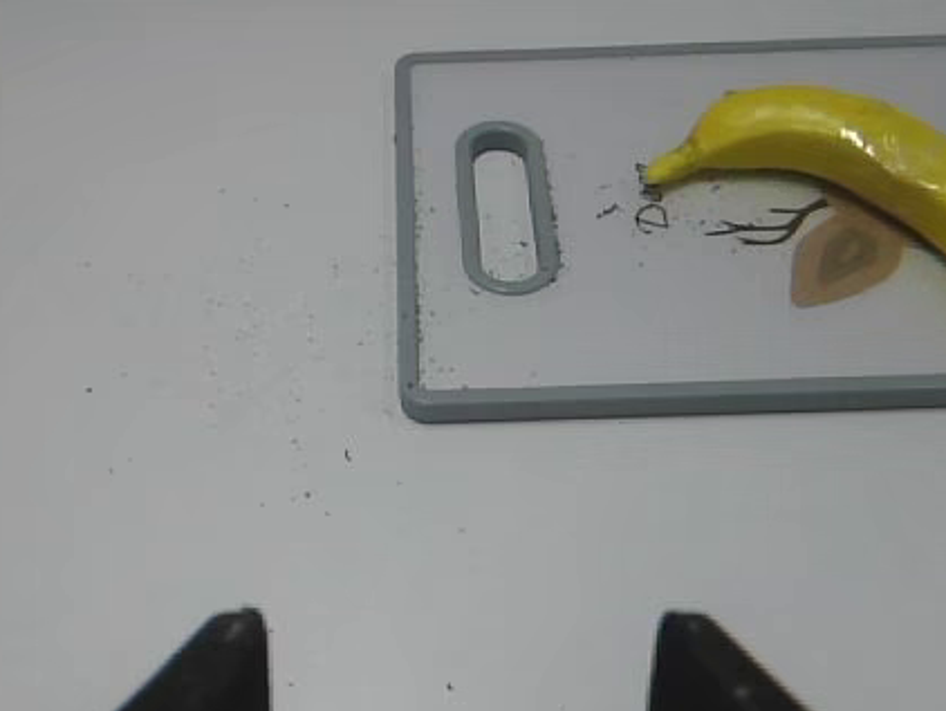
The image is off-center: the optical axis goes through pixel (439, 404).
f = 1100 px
1. the fingertips are the origin. camera axes are x right, y down, z forward. where is the banana, in centimeters?
(16.6, -13.8, 32.9)
